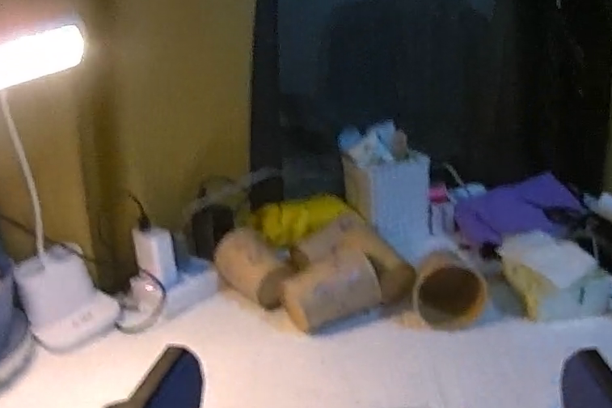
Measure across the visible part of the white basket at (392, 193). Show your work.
Real span: about 11.4 cm
Edge pixels: (348, 201), (429, 198)
Span in the image = sqrt((429 - 348)^2 + (201 - 198)^2) = 81 px
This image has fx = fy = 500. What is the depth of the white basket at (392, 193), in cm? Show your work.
Depth = focal length * real span / span in the image = 500 * 11.4 / 81 = 70.4 cm
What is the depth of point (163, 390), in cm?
9.3
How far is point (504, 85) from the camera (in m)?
1.212
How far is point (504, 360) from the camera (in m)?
0.433
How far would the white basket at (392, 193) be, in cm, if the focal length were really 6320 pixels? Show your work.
Depth = focal length * real span / span in the image = 6320 * 11.4 / 81 = 889.5 cm
